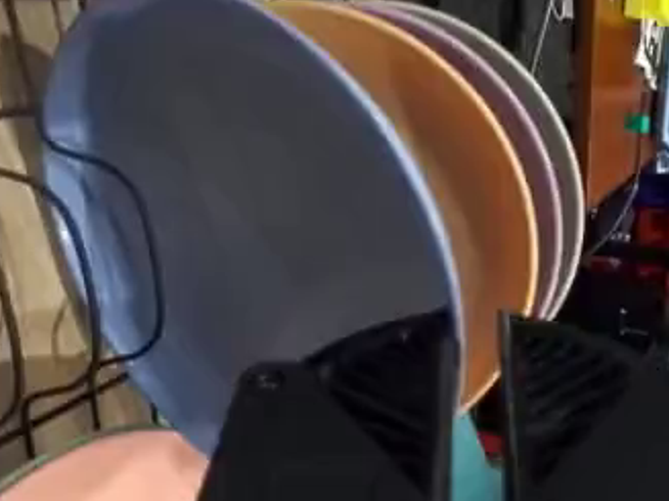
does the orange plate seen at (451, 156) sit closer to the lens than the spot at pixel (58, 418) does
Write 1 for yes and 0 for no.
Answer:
1
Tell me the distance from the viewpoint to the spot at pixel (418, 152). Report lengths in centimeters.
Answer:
It's about 27.6 cm away.
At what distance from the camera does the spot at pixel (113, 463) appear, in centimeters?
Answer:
I'd say 29.5 cm.
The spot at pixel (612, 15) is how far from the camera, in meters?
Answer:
I'd say 1.262 m.
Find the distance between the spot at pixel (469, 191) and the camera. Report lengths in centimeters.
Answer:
26.9 cm.
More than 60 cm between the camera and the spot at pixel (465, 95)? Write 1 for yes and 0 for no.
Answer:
0
